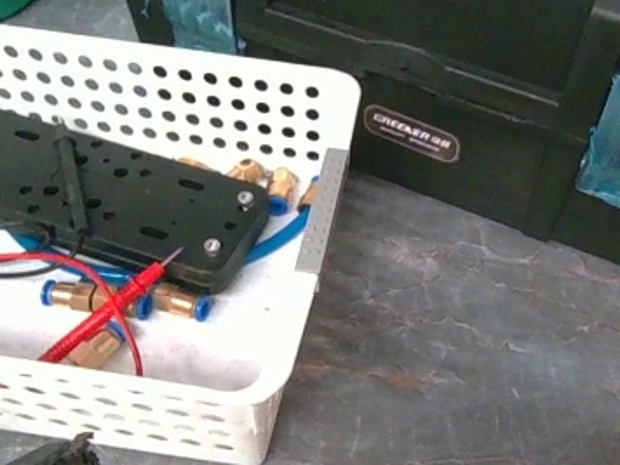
<question>how far away is pixel column 356, row 227 from the camera in this shot
[A] 24.6 in
[B] 53.5 in
[C] 16.7 in
[D] 36.3 in</question>
<answer>[C] 16.7 in</answer>
<question>how far away is pixel column 464, row 227 from the camera in this shot
[A] 5.0 in
[B] 16.7 in
[C] 30.4 in
[D] 9.2 in</question>
<answer>[B] 16.7 in</answer>
<question>how far away is pixel column 288, row 222 from the camera in this shot
[A] 24.6 in
[B] 16.6 in</question>
<answer>[B] 16.6 in</answer>
<question>how far away is pixel column 286, row 70 from the camera in this shot
[A] 29.7 in
[B] 15.4 in</question>
<answer>[B] 15.4 in</answer>
<question>how far away is pixel column 530, row 155 from the camera in this shot
[A] 14.3 in
[B] 8.3 in
[C] 24.7 in</question>
<answer>[A] 14.3 in</answer>
<question>how far away is pixel column 603, row 9 from the camera in this shot
[A] 7.8 in
[B] 11.3 in
[C] 16.3 in</question>
<answer>[B] 11.3 in</answer>
